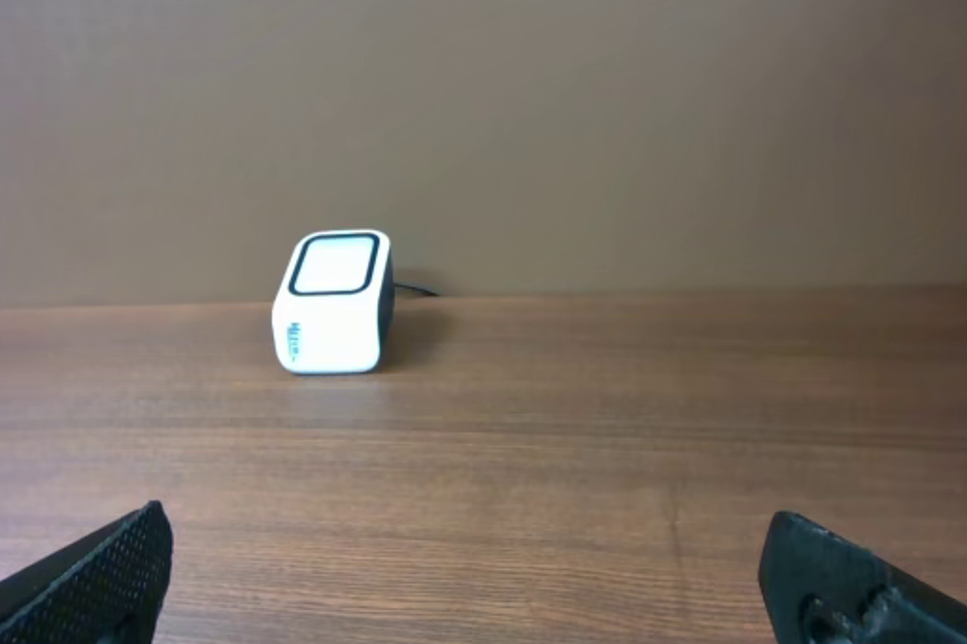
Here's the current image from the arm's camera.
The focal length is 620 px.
Operator: Exercise: find the lateral displacement from the fingertips to the white barcode scanner. Round it.
Robot: Estimate: 11 cm left.
Operator: How much farther forward along the approach axis is the white barcode scanner than the fingertips? Round it.
Robot: 38 cm or so.
